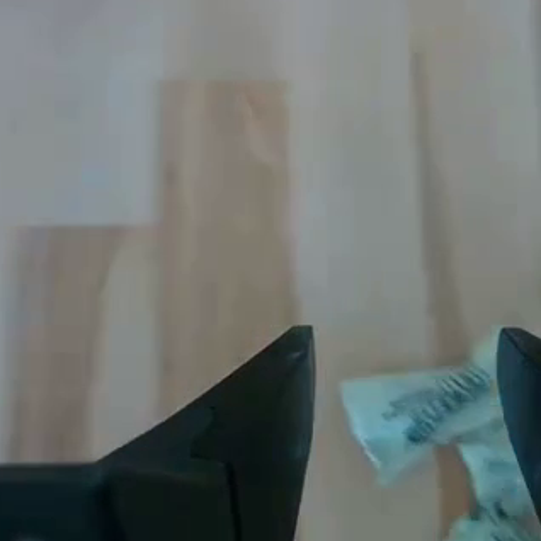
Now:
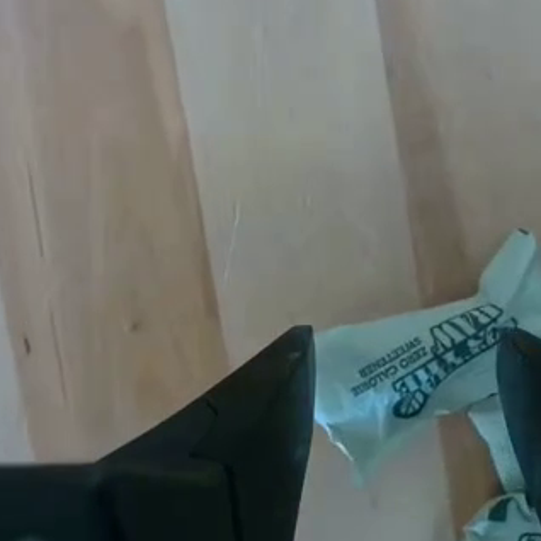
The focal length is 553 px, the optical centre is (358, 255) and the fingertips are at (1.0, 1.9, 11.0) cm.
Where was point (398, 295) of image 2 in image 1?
[417, 358]
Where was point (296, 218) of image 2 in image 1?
[356, 302]
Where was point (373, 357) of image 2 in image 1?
[399, 395]
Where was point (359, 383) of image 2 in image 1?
[387, 411]
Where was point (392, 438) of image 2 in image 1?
[407, 454]
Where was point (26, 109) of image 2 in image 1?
[194, 212]
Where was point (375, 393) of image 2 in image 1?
[398, 420]
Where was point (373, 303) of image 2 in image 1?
[400, 362]
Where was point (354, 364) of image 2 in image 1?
[387, 398]
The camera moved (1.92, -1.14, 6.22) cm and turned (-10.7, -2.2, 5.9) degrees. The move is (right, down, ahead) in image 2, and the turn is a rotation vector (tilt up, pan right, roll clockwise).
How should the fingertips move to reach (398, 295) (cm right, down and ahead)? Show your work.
Match in image 1: (417, 358)
Lens distortion: small
With the camera's turn undone = (417, 358) rotated by (10.7, 2.2, -5.9) degrees = (442, 246)
Parallax in y = 246 - 295 = -49 px
Pixels from centre = 246 - 255 = -9 px
Depth = (focal length * move down - pixels from centre * move ahead) / parallax = (553 * (-1.14) - (-9) * 6.22) / (-49) = (-630.42 - (-55.98)) / (-49) = -574.44 / (-49) = 11.7 cm
Right of the camera = (x - centre x) * depth / focal length = (398 - 358) * 11.7 / 553 = 0.8 cm
Down from the camera = (y - centre y) * depth / focal length = (295 - 255) * 11.7 / 553 = 0.8 cm
Offset = (right, down, depth) - fingertips = (0.8, 0.8, 11.7) - (1.0, 1.9, 11.0) = (-0.2, -1.1, 0.7) cm
Is that point where the fingertips would close? maybe
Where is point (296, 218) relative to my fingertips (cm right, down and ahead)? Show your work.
Match in image 1: (356, 302)
Lens distortion: small
With the camera's turn undone = (356, 302) rotated by (10.7, 2.2, -5.9) degrees = (377, 197)
Parallax in x = 377 - 296 = 81 px
Pixels from centre = 377 - 358 = 19 px
Depth = (focal length * move right - pixels from centre * move ahead) / parallax = (553 * 1.92 - 19 * 6.22) / 81 = (1061.76 - 118.18) / 81 = 943.58 / 81 = 11.6 cm
Right of the camera = (x - centre x) * depth / focal length = (296 - 358) * 11.6 / 553 = -1.3 cm
Down from the camera = (y - centre y) * depth / focal length = (218 - 255) * 11.6 / 553 = -0.8 cm
Offset = (right, down, depth) - fingertips = (-1.3, -0.8, 11.6) - (1.0, 1.9, 11.0) = (-2.3, -2.7, 0.6) cm
Is that point where the fingertips would close? no
